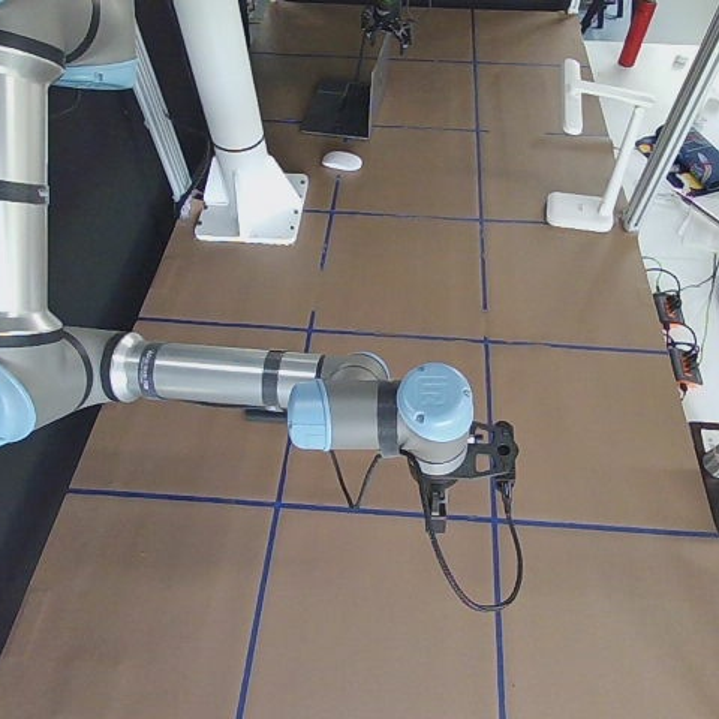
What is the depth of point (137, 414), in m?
1.130
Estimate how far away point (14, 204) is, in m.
0.565
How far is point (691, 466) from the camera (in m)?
1.071
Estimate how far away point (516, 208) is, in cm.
149.9
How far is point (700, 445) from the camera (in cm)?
111.9
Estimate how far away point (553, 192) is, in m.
1.509
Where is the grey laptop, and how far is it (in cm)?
(342, 110), 174.7 cm
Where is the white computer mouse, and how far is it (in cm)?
(340, 161), 157.7 cm
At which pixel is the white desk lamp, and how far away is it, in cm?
(568, 210), 145.6 cm
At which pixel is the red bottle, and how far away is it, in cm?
(638, 23), 201.2 cm
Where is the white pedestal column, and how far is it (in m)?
(249, 196), 1.378 m
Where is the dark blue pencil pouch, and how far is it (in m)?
(700, 165), 1.720 m
